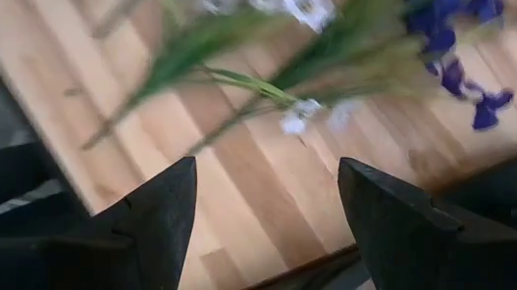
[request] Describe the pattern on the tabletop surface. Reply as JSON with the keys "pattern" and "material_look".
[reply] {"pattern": "strips in lighter and darker tones", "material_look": "wood"}
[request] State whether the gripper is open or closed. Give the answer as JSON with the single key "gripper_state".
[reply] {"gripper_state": "open"}
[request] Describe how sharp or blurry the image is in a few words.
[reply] Blurry and soft overall
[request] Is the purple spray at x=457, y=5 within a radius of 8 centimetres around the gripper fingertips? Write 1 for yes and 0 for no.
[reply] 0
